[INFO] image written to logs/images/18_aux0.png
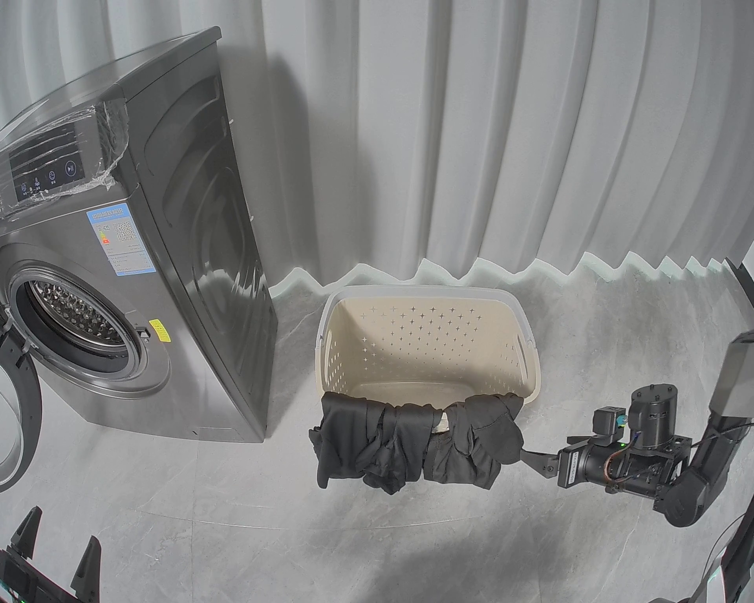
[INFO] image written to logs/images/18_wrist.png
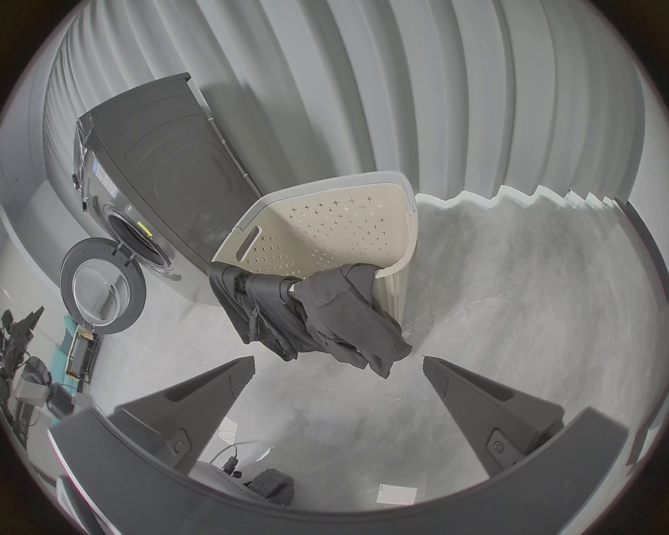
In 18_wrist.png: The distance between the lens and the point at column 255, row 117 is 58 cm.
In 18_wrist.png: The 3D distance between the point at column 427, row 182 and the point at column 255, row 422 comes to 109 cm.
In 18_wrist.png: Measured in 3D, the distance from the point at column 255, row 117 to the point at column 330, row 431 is 111 cm.
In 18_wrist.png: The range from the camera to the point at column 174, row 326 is 81 cm.
